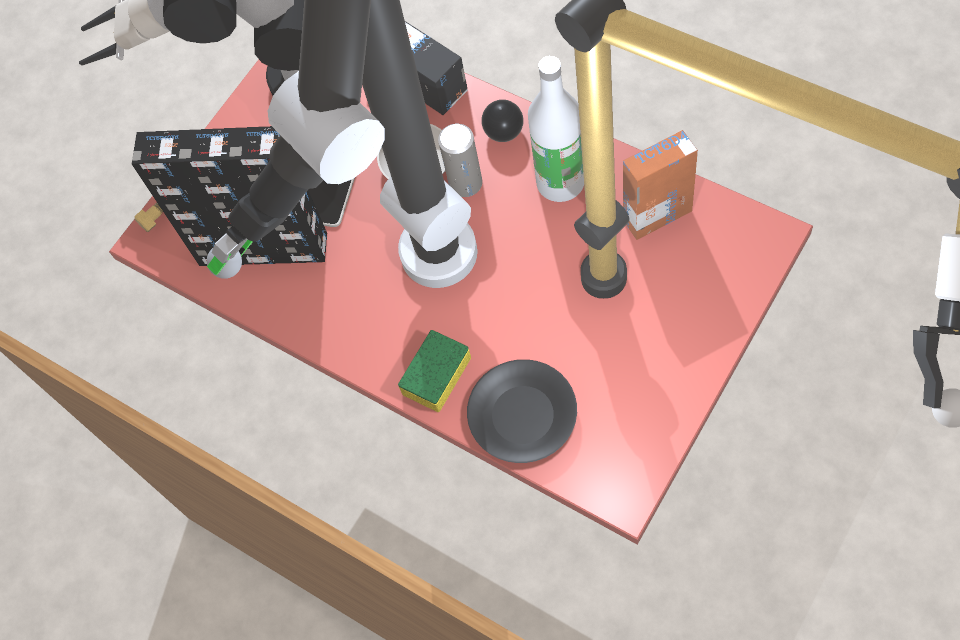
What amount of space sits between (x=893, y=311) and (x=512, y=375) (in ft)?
4.099

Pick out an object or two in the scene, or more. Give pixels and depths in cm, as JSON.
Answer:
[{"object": "plate", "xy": [522, 411], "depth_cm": 181.3}, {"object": "can", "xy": [460, 159], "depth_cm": 187.6}]

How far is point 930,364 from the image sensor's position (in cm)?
135.1

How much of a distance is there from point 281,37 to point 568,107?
46.6 centimetres

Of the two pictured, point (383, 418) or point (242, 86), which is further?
point (383, 418)

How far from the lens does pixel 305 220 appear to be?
1.838 meters

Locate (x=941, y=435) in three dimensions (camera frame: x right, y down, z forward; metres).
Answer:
(0.956, 0.239, 2.611)

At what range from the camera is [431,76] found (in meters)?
1.973

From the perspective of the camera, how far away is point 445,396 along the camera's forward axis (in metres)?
1.823

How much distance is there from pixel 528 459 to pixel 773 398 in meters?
1.076

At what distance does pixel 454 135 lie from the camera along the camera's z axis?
1.870m

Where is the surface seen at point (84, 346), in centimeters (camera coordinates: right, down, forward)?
(-91.5, 6.1, 291.5)

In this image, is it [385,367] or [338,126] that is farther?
[385,367]

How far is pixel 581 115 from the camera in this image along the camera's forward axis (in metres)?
1.487

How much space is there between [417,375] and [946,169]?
792 mm

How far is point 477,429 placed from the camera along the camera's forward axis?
5.886 ft

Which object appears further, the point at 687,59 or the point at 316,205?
the point at 316,205

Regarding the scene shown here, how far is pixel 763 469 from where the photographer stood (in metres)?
2.621
